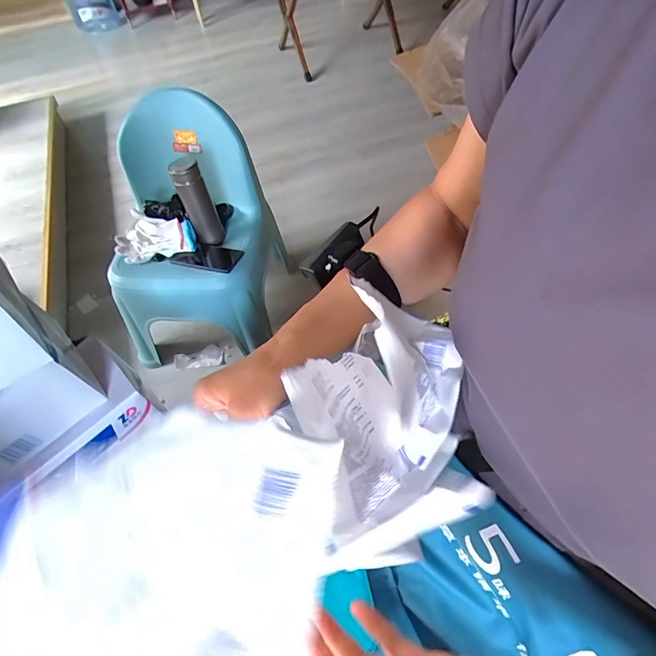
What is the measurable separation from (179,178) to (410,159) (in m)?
1.043

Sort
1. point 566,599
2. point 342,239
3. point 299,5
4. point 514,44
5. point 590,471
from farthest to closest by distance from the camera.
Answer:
point 299,5
point 342,239
point 566,599
point 514,44
point 590,471

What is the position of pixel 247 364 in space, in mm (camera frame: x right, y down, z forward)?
(-69, 31, 364)

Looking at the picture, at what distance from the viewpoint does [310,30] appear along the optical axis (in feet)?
6.799

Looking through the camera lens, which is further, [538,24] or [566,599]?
[566,599]

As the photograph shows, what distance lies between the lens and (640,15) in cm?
15.7

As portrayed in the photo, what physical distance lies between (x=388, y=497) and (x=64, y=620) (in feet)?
0.657

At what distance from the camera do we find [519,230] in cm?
21.7

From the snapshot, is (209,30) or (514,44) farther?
(209,30)

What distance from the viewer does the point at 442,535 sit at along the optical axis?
0.382 m

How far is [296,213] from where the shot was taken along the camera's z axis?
4.718ft

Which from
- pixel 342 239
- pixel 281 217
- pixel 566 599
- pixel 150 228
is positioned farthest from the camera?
pixel 281 217

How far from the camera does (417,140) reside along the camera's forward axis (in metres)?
1.632

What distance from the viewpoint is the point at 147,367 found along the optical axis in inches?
43.34

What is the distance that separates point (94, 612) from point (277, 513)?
90 millimetres

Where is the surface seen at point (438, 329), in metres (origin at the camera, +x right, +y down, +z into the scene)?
(0.097, 0.001, 0.373)

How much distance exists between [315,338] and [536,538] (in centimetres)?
22.5

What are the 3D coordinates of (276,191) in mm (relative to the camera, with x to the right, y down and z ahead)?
(-179, -473, 1471)

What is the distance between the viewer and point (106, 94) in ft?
5.941

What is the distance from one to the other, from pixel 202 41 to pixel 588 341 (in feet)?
8.185

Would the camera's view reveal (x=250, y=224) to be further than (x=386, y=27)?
No

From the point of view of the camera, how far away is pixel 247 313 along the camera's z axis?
962mm

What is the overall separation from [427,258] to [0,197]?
4.585ft
